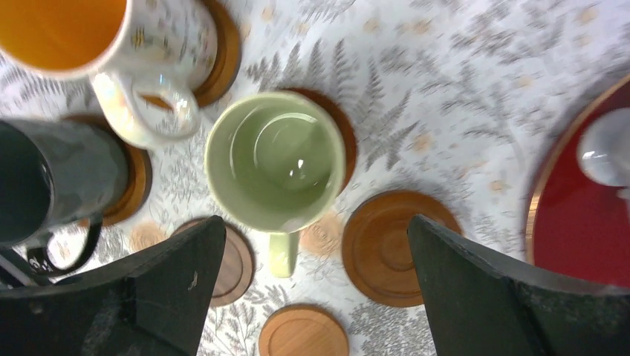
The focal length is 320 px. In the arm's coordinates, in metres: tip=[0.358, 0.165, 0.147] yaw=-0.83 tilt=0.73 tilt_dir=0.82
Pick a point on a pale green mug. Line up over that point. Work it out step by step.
Pale green mug: at (274, 146)
Spot straight below the gripper: (323, 200)
Offset right in the image ≈ -0.049 m
Offset up in the image ≈ 0.030 m
Image right, in the arm's axes = (cos(yaw), sin(yaw)) = (cos(-0.83), sin(-0.83)) = (0.675, -0.738)
Image up, in the arm's axes = (-sin(yaw), cos(yaw)) = (0.738, 0.675)
Move = offset right · image right + offset up · image up = -0.049 · (0.675, -0.738) + 0.030 · (0.738, 0.675) = (-0.011, 0.056) m
Target = tip + move = (0.358, 0.165) + (-0.011, 0.056) = (0.347, 0.221) m
Length of the move = √((-0.011)² + 0.056²) = 0.057 m
Already lined up (within 0.02 m)? 0.057 ≥ 0.02, so no
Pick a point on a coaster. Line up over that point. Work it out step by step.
Coaster: at (379, 266)
Spot straight below the gripper: (323, 200)
Offset right in the image ≈ 0.044 m
Offset up in the image ≈ -0.081 m
Image right, in the arm's axes = (cos(yaw), sin(yaw)) = (cos(-0.83), sin(-0.83)) = (0.675, -0.738)
Image up, in the arm's axes = (-sin(yaw), cos(yaw)) = (0.738, 0.675)
Move = offset right · image right + offset up · image up = 0.044 · (0.675, -0.738) + (-0.081) · (0.738, 0.675) = (-0.030, -0.087) m
Target = tip + move = (0.358, 0.165) + (-0.030, -0.087) = (0.328, 0.078) m
Length of the move = √((-0.030)² + (-0.087)²) = 0.092 m
Already lined up (within 0.02 m)? 0.092 ≥ 0.02, so no
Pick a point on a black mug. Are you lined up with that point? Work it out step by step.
Black mug: at (64, 170)
Spot straight below the gripper: (323, 200)
Offset right in the image ≈ -0.181 m
Offset up in the image ≈ 0.017 m
Image right, in the arm's axes = (cos(yaw), sin(yaw)) = (cos(-0.83), sin(-0.83)) = (0.675, -0.738)
Image up, in the arm's axes = (-sin(yaw), cos(yaw)) = (0.738, 0.675)
Move = offset right · image right + offset up · image up = -0.181 · (0.675, -0.738) + 0.017 · (0.738, 0.675) = (-0.110, 0.145) m
Target = tip + move = (0.358, 0.165) + (-0.110, 0.145) = (0.248, 0.310) m
Length of the move = √((-0.110)² + 0.145²) = 0.182 m
Lined up (within 0.02 m)? 0.182 ≥ 0.02, so no
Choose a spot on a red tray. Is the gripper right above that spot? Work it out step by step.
Red tray: at (578, 222)
Spot straight below the gripper: (323, 200)
Offset right in the image ≈ 0.218 m
Offset up in the image ≈ -0.040 m
Image right, in the arm's axes = (cos(yaw), sin(yaw)) = (cos(-0.83), sin(-0.83)) = (0.675, -0.738)
Image up, in the arm's axes = (-sin(yaw), cos(yaw)) = (0.738, 0.675)
Move = offset right · image right + offset up · image up = 0.218 · (0.675, -0.738) + (-0.040) · (0.738, 0.675) = (0.118, -0.188) m
Target = tip + move = (0.358, 0.165) + (0.118, -0.188) = (0.476, -0.023) m
Length of the move = √(0.118² + (-0.188)²) = 0.222 m
Lined up (within 0.02 m)? 0.222 ≥ 0.02, so no
